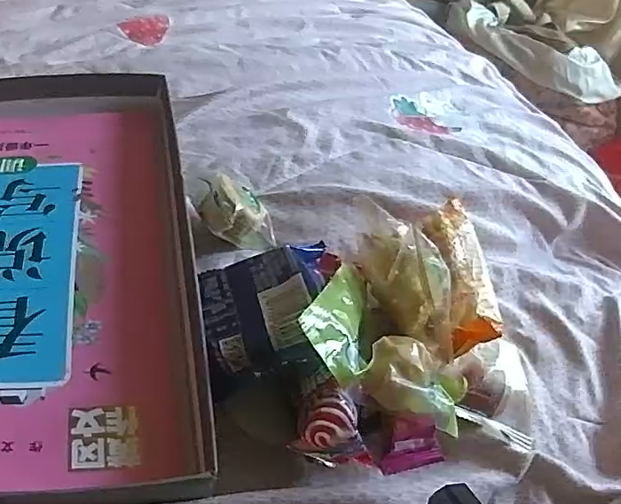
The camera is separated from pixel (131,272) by 0.28 m.
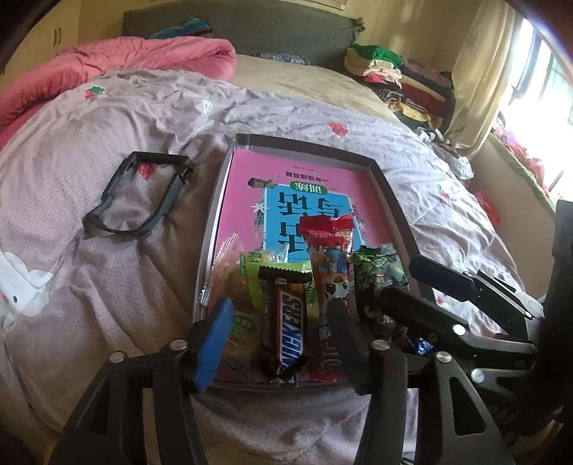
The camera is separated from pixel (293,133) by 0.38 m.
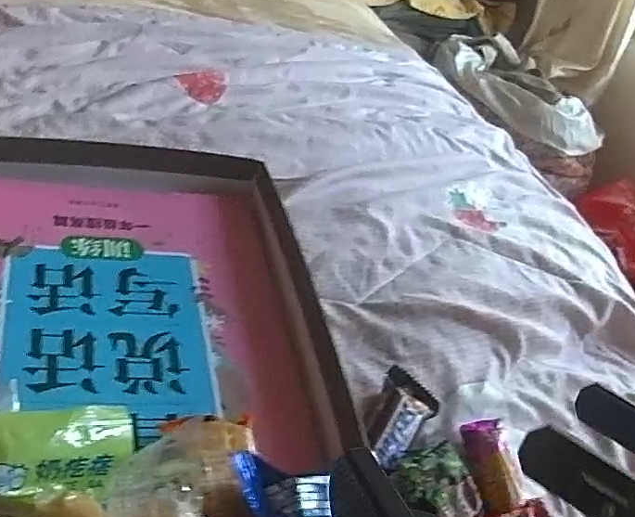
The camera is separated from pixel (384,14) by 1.66 m.
